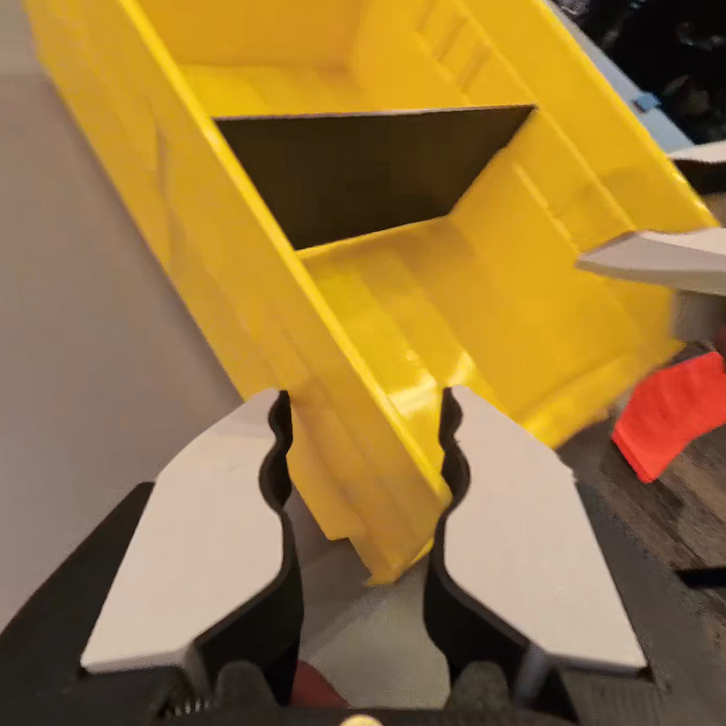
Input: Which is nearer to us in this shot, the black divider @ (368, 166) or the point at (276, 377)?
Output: The point at (276, 377).
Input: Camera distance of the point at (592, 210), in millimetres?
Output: 248 mm.
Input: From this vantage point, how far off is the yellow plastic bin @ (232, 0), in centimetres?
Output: 26.3 cm.
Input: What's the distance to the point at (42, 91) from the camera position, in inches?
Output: 9.5 in.
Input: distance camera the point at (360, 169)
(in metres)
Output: 0.210 m.
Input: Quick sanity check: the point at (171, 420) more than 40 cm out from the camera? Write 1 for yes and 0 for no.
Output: 0
